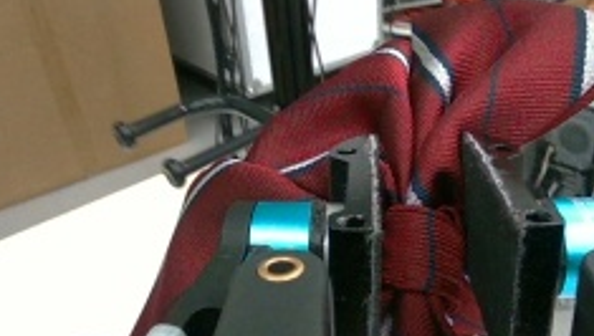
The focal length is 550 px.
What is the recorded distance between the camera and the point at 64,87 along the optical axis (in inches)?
71.81

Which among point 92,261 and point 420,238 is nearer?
point 420,238

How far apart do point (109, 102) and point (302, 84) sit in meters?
0.856

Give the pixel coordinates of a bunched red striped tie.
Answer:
[461, 97]

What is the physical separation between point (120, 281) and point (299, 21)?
36.04 inches

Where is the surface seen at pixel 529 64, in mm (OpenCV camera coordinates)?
(51, -23, 115)

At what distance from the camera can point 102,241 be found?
0.511m

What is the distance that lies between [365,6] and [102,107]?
3.637ft

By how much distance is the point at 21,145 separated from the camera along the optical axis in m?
1.824

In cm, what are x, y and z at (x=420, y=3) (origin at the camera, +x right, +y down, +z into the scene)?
(65.2, -86.3, 281.4)

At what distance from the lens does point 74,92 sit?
185.0 cm

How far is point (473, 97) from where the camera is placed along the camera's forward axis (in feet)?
0.370

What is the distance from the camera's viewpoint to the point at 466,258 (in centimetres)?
9.9

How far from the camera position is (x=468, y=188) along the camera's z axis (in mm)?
98

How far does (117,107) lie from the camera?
6.379 feet

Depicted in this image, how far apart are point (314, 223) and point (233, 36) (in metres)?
1.189

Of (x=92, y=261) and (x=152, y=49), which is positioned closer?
(x=92, y=261)

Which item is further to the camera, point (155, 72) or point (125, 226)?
point (155, 72)
